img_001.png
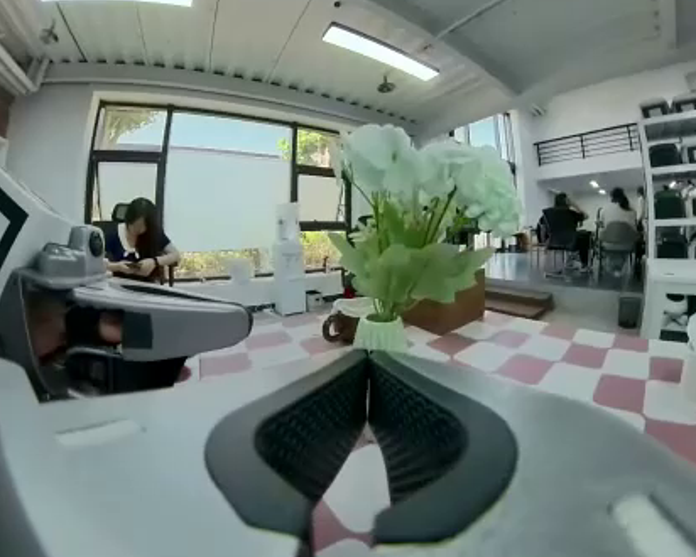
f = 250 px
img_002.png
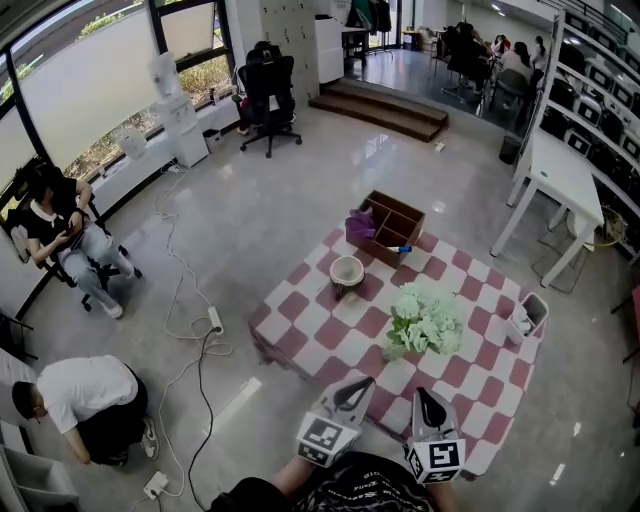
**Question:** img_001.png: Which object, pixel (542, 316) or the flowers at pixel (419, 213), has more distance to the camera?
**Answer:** In terms of distance to the camera, between pixel (542, 316) and the flowers at pixel (419, 213) the larger belongs to pixel (542, 316).

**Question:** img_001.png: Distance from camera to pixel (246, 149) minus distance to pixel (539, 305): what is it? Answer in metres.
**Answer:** Along the optical axis, pixel (246, 149) lies beyond pixel (539, 305) by 0.51 meters.

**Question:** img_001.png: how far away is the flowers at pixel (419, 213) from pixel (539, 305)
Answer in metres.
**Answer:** distance from pixel (539, 305) to the flowers at pixel (419, 213) is roughly 3.21 meters

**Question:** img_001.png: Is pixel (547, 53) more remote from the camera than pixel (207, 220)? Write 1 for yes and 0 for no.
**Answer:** 0

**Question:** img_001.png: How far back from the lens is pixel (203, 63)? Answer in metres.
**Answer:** Along the camera's viewing axis, pixel (203, 63) is 2.03 meters out.

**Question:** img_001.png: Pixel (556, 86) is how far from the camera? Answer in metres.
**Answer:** From where the picture was taken, pixel (556, 86) is about 1.83 meters away.

